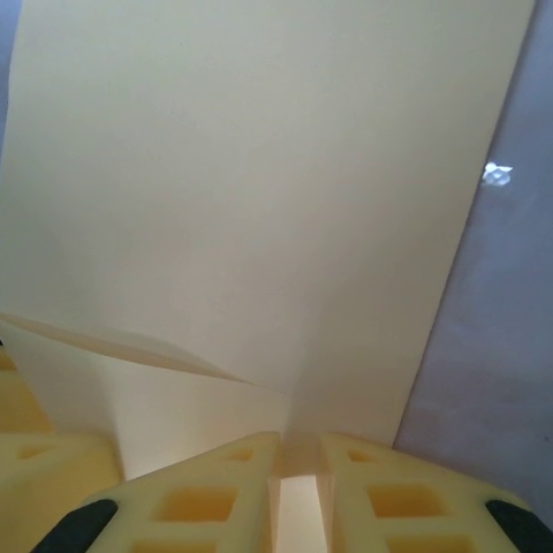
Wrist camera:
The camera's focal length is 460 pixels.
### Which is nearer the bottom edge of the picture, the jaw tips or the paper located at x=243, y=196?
The jaw tips

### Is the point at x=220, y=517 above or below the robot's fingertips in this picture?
Below

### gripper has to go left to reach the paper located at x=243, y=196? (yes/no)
Yes

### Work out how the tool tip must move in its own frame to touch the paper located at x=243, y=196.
1.1 centimeters left; 5.1 centimeters up; 1.2 centimeters forward

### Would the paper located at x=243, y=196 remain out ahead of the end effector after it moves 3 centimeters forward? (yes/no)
No

